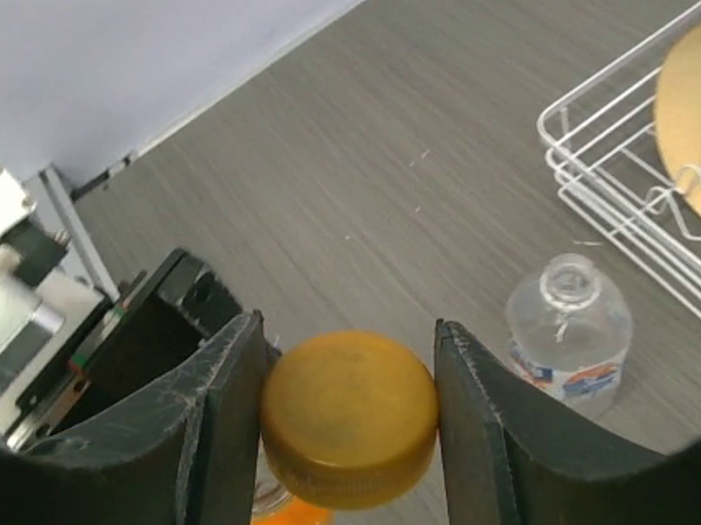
Question: depth of point column 222, row 389
A. 6.8 centimetres B. 10.1 centimetres
Answer: B

Question: What depth would a depth sensor at the camera report for point column 555, row 357?
A. 164.3 centimetres B. 37.4 centimetres C. 78.4 centimetres D. 17.8 centimetres
Answer: B

Question: Depth of point column 682, row 423 from the viewer?
A. 46.8 centimetres B. 22.1 centimetres
Answer: A

